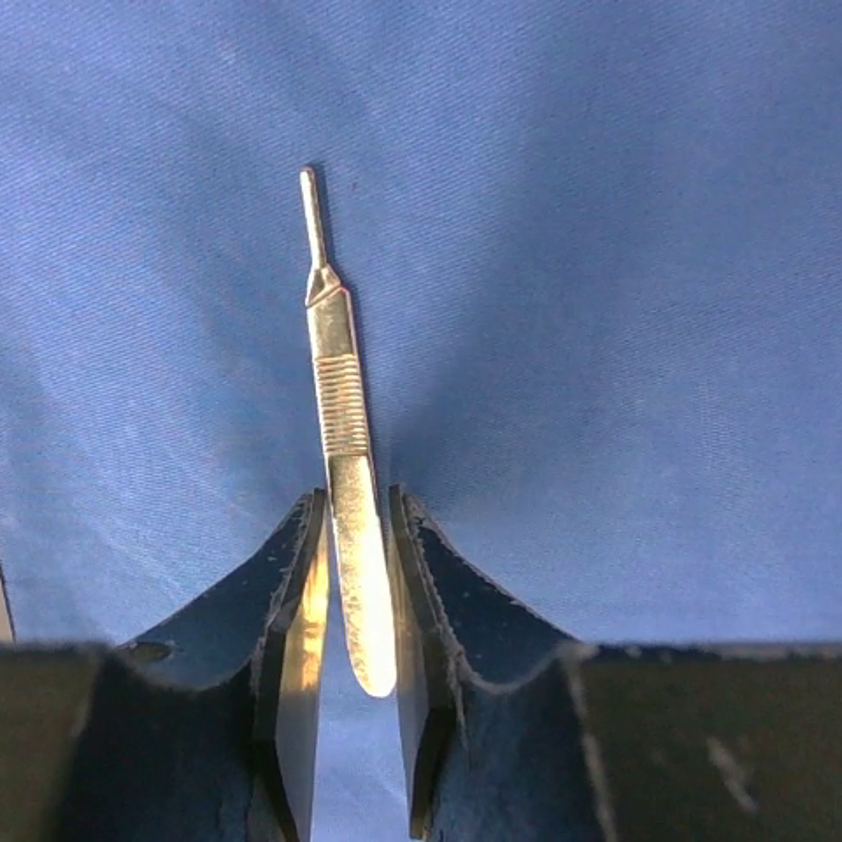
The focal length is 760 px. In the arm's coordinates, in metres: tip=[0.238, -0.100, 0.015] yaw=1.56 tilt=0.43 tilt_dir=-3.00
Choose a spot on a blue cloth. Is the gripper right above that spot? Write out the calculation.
Blue cloth: pixel (721, 223)
Spot straight below the gripper: (357, 502)
Error right in the image ≈ 0.059 m
Error up in the image ≈ 0.057 m
Image right, in the arm's axes = (cos(yaw), sin(yaw)) = (cos(1.56), sin(1.56)) = (0.011, 1.000)
Image up, in the arm's axes = (-sin(yaw), cos(yaw)) = (-1.000, 0.011)
Move = error right × image right + error up × image up = 0.059 × (0.011, 1.000) + 0.057 × (-1.000, 0.011) = (-0.056, 0.060) m
Goal = tip + move = (0.238, -0.100) + (-0.056, 0.060) = (0.182, -0.040) m
Distance to move = √((-0.056)² + 0.060²) = 0.082 m
Lined up (within 0.02 m)? 0.082 ≥ 0.02, so no
